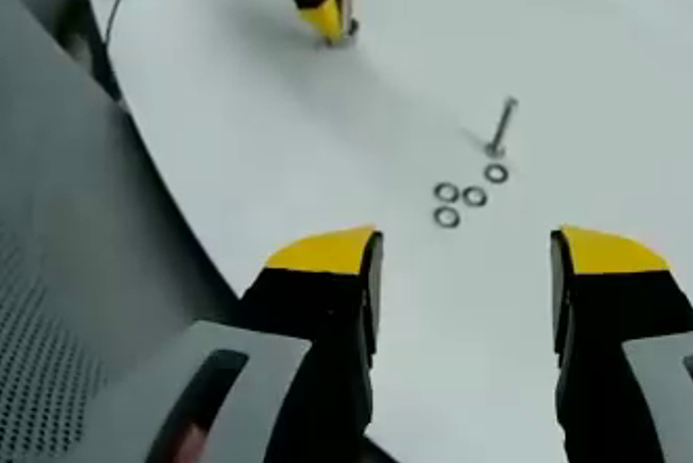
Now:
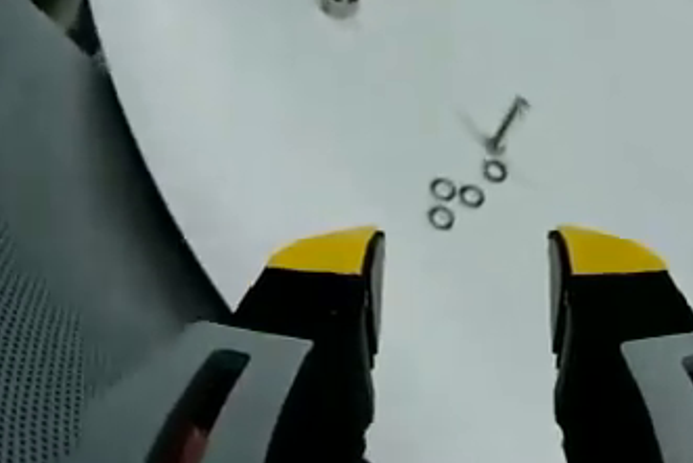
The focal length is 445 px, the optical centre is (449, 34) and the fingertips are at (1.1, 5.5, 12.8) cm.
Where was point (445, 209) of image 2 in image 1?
[450, 209]
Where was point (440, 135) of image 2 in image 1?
[440, 144]
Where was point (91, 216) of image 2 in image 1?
[116, 237]
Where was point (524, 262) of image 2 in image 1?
[526, 259]
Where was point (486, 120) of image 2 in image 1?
[485, 128]
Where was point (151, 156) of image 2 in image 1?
[171, 184]
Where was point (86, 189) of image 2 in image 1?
[113, 213]
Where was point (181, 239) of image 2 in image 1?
[201, 254]
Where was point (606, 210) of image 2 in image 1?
[607, 207]
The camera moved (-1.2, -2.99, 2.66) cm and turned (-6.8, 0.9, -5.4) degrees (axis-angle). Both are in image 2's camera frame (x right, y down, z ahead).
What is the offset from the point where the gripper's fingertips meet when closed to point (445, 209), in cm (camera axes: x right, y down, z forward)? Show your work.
Same point in image 1: (450, 209)
Lens distortion: small
Without the rotation = (450, 209) rotated by (6.8, -0.9, 5.4) degrees = (430, 150)
Disparity in y = 150 - 209 = -59 px
Pixels from centre = 150 - 34 = 116 px
Depth = (focal length · move down - pixels from centre · move ahead) / disparity = (445 · (-2.99) - 116 · 2.66) / (-59) = (-1330.55 - 308.56) / (-59) = -1639.11 / (-59) = 27.8 cm
Right of the camera ≈ -0.3 cm
Down from the camera ≈ 11.6 cm
Offset = (right, down, depth) - fingertips = (-0.3, 11.6, 27.8) - (1.1, 5.5, 12.8) = (-1.4, 6.1, 15.0) cm
Between the fingers? no
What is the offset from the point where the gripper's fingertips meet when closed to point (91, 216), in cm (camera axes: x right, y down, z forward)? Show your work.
Same point in image 1: (116, 237)
Lens distortion: too large to triangulate
Depth ≈ 19.5 cm
Right of the camera ≈ -22.9 cm
Down from the camera ≈ 11.6 cm
Offset = (right, down, depth) - fingertips = (-22.9, 11.6, 19.5) - (1.1, 5.5, 12.8) = (-24.0, 6.1, 6.7) cm
Between the fingers? no
